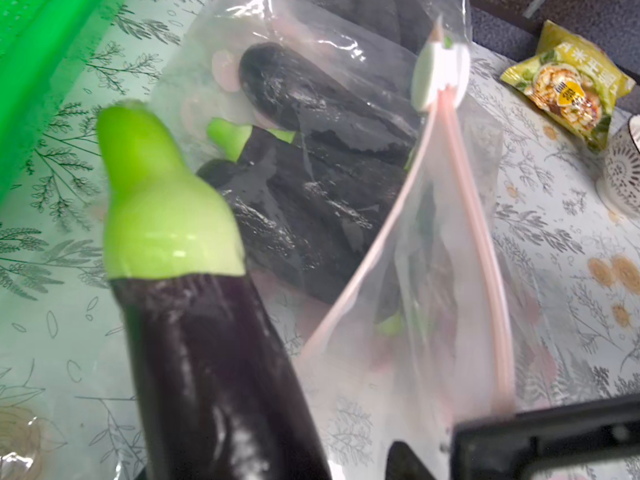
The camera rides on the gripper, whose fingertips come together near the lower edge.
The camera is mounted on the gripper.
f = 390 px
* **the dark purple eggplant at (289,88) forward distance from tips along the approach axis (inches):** 8.0
